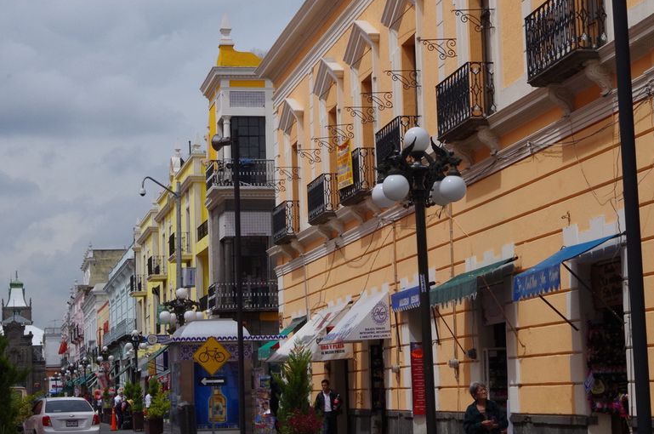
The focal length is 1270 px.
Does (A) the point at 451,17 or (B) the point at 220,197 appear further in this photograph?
(B) the point at 220,197

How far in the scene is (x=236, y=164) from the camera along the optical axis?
26.6 metres

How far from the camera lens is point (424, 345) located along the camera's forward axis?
548 inches

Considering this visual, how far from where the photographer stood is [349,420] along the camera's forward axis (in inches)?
1183

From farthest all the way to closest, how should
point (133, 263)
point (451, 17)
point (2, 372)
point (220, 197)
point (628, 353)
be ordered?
point (133, 263) → point (220, 197) → point (451, 17) → point (2, 372) → point (628, 353)

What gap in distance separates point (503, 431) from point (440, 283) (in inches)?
140

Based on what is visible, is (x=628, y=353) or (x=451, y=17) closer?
(x=628, y=353)

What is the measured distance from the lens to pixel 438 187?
579 inches

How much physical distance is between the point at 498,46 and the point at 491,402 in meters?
7.55

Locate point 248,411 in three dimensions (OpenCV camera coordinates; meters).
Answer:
(-1.81, 4.49, 29.38)

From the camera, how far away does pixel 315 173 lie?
105ft

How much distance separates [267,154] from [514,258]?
30.9 meters

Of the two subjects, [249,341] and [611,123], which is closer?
[611,123]

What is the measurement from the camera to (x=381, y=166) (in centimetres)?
1525

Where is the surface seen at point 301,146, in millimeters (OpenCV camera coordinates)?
(-673, -1853, 33498)

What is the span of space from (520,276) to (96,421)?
57.9ft

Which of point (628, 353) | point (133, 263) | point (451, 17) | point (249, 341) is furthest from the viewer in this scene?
point (133, 263)

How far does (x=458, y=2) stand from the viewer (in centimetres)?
2174

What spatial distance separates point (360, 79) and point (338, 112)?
1925mm

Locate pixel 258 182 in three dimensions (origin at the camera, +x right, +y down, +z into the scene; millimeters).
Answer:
(-2624, -1330, 49036)

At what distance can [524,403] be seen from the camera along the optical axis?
19.2 m

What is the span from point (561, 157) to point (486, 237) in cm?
324

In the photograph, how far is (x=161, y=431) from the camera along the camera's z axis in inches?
1328
